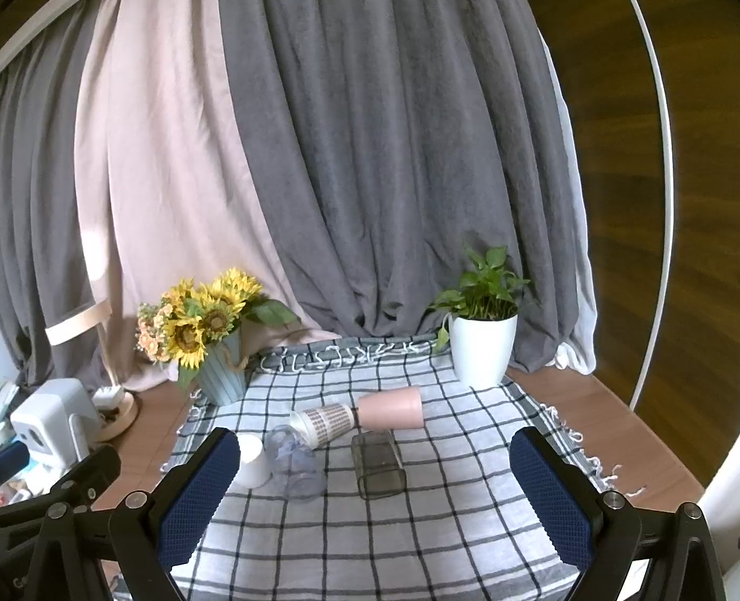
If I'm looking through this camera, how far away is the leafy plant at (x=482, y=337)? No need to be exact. ~58 centimetres
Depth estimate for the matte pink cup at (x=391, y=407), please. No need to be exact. ~52 centimetres
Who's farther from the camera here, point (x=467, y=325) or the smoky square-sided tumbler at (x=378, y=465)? Point (x=467, y=325)
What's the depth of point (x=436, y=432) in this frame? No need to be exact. ~52 centimetres
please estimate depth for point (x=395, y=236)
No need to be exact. ~66 centimetres
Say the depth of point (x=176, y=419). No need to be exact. ~60 centimetres
